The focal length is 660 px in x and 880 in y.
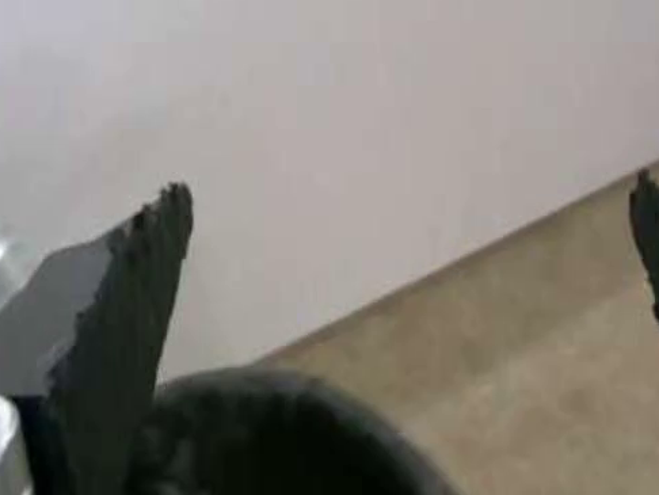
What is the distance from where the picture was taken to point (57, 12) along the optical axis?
56.9 cm

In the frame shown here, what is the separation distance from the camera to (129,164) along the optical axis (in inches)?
25.45

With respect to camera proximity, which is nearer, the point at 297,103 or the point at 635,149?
the point at 297,103

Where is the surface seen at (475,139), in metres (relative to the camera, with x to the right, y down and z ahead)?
(0.195, -0.108, 0.858)

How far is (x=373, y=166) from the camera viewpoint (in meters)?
0.793

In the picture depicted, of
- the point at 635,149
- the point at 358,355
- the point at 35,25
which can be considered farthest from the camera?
the point at 635,149

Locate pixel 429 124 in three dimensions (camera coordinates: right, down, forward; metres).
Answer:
(0.126, -0.115, 0.811)

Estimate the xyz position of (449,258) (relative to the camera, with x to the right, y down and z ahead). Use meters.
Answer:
(0.170, 0.011, 0.913)

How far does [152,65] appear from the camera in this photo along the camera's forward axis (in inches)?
24.54

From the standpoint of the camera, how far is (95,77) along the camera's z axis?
602 mm

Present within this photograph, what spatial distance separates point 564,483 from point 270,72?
17.85 inches

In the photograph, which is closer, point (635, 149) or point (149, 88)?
point (149, 88)

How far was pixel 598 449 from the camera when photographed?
0.721 meters

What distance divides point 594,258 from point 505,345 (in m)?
0.211

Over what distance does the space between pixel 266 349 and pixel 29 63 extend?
1.214 ft

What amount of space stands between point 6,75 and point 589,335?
0.700 m

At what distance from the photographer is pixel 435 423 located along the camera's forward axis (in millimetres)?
762

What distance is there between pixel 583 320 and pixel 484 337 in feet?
0.449

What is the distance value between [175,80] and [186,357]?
0.819 feet

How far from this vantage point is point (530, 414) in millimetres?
762

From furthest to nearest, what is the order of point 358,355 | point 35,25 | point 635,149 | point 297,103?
point 635,149, point 358,355, point 297,103, point 35,25

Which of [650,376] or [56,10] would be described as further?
[650,376]

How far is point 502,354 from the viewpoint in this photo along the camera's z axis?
0.828 metres
